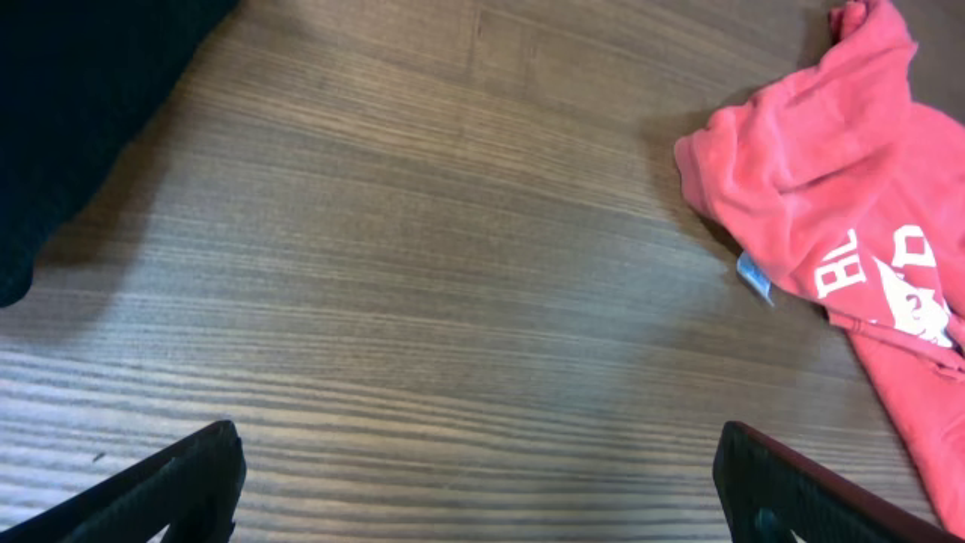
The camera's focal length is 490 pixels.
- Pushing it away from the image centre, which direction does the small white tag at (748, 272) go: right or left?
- right
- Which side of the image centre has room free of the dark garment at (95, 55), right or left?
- right
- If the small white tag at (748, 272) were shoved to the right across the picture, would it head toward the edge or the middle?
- the edge
